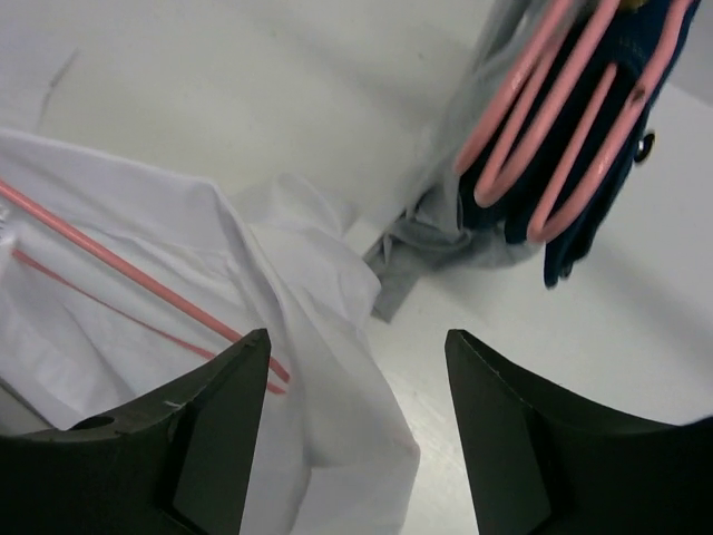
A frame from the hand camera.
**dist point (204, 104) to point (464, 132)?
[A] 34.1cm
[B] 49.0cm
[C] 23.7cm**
[A]

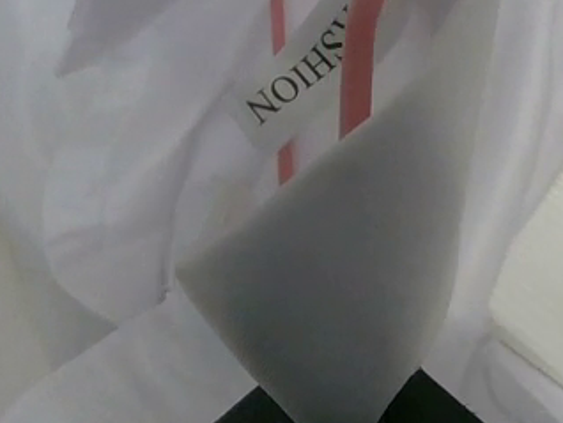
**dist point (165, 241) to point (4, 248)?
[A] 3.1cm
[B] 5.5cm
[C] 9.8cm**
[C]

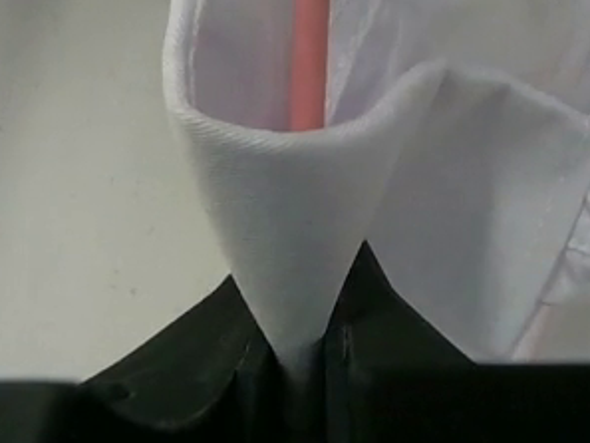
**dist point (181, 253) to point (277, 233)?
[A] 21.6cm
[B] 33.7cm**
[B]

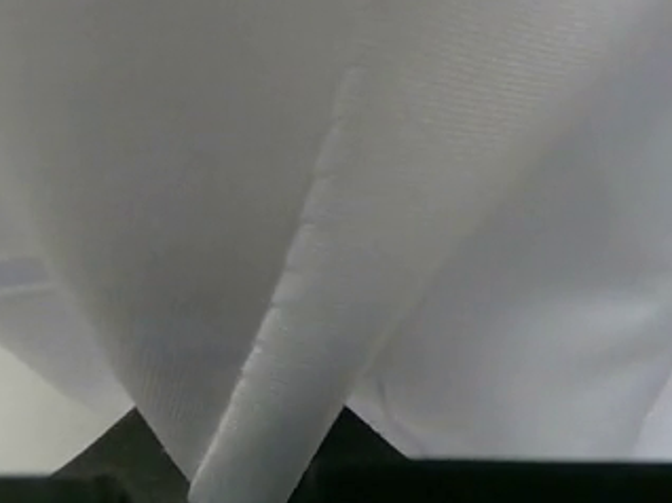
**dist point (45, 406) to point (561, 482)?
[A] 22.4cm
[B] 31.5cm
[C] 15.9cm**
[B]

